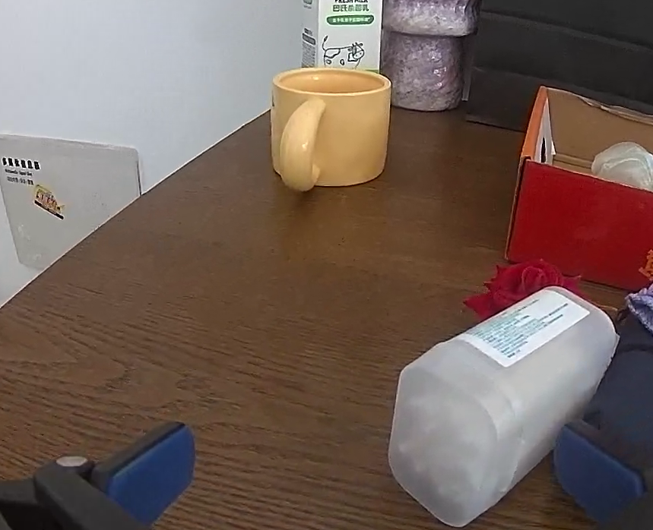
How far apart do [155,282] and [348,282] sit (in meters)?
0.115

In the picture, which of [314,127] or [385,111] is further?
[385,111]

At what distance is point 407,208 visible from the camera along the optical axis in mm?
418

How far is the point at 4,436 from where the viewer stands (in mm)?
221

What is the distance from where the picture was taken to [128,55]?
866 millimetres

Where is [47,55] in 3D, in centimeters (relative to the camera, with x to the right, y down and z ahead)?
(-52.6, -39.2, 91.9)

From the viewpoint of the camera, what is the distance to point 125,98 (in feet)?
2.977

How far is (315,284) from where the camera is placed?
1.084ft

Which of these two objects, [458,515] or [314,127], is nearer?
[458,515]

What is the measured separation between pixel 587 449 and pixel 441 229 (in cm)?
28.7

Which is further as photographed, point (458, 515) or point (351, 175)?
point (351, 175)

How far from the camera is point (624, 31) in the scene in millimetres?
511

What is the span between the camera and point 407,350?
0.280 metres

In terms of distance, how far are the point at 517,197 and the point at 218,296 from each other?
186 mm

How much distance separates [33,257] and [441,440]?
1.251 metres

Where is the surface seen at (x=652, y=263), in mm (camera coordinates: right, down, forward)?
(199, -3, 308)

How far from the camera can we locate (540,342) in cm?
18.2
